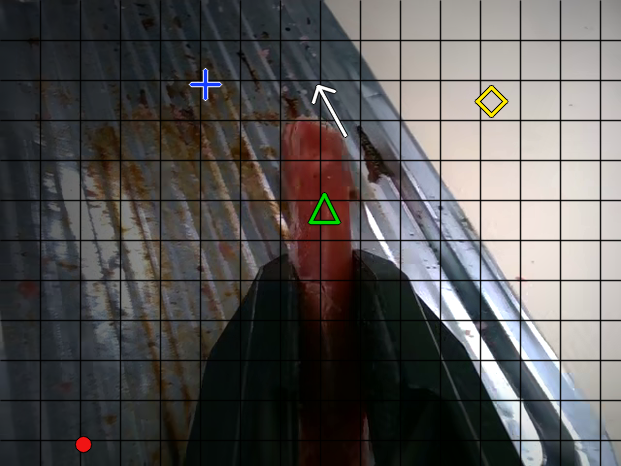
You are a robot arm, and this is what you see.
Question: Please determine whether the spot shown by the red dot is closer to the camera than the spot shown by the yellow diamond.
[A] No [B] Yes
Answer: [B] Yes

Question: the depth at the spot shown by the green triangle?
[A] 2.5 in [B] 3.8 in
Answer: [B] 3.8 in

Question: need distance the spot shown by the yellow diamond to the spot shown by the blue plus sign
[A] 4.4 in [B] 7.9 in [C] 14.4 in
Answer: [A] 4.4 in

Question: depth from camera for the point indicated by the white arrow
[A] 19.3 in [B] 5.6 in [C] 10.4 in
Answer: [B] 5.6 in

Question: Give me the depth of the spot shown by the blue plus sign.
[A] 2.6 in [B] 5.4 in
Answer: [B] 5.4 in

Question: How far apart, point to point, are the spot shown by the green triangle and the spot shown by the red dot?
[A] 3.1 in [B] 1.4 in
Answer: [A] 3.1 in

